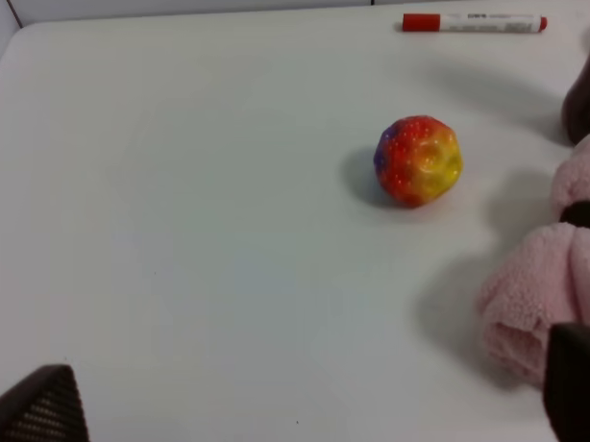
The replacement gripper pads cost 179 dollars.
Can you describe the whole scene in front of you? A mostly empty white table has a bumpy, multicoloured ball on it and a red-and-white marker near the far edge. Pink, fluffy fabric lies on the right, with a dark object partly visible beyond it. Dark gripper tips show at the lower left and right.
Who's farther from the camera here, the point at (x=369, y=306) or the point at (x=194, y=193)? The point at (x=194, y=193).
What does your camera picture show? It shows a pale tabletop with a few items on it, seen between the dark tips of a gripper.
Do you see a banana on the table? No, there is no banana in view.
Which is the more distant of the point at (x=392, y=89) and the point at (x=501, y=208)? The point at (x=392, y=89).
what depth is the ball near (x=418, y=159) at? 429 mm.
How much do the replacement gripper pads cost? 179 dollars
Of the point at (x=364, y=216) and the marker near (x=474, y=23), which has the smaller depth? The point at (x=364, y=216).
